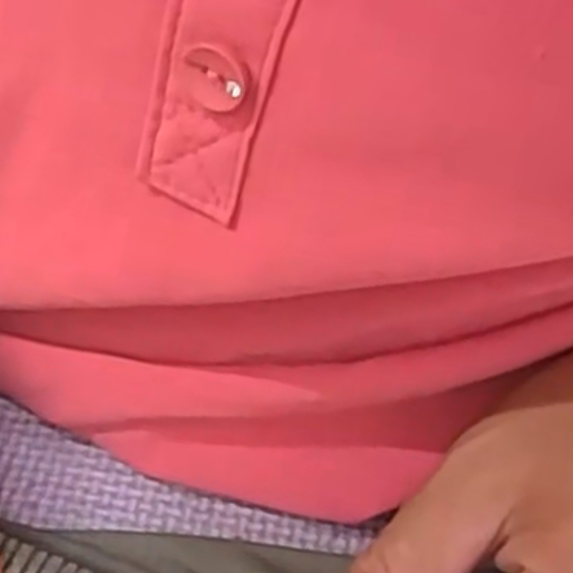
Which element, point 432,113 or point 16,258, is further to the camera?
point 16,258

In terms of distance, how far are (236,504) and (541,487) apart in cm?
8.9

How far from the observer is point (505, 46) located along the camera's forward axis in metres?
0.144

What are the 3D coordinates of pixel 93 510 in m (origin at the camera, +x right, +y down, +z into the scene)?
(-0.050, 0.058, 0.255)

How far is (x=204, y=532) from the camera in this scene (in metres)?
0.253

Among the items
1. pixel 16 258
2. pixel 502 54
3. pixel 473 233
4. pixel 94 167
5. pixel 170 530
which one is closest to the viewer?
pixel 502 54

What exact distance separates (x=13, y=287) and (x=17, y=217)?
0.071 feet

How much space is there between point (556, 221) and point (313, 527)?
125 mm

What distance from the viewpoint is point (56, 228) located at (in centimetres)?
21.2

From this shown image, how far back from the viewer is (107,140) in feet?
0.624

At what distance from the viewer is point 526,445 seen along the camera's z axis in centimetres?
21.1

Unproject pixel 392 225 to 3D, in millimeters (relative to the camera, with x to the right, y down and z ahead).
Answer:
(18, -10, 172)

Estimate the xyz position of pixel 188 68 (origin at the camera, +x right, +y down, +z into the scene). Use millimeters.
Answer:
(-17, -37, 169)

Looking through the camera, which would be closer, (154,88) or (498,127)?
(498,127)

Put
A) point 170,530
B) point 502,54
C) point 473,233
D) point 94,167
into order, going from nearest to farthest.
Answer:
point 502,54
point 473,233
point 94,167
point 170,530

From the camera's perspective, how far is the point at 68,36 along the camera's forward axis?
7.12 inches

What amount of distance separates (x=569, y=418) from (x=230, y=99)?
0.327 feet

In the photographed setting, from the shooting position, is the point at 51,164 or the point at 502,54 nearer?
the point at 502,54

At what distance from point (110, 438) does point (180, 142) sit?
10.1 centimetres

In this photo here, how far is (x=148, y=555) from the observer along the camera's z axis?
243 millimetres

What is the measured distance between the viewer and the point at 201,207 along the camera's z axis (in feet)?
0.618

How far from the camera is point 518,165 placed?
6.06 inches

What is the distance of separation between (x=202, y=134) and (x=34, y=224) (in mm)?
55
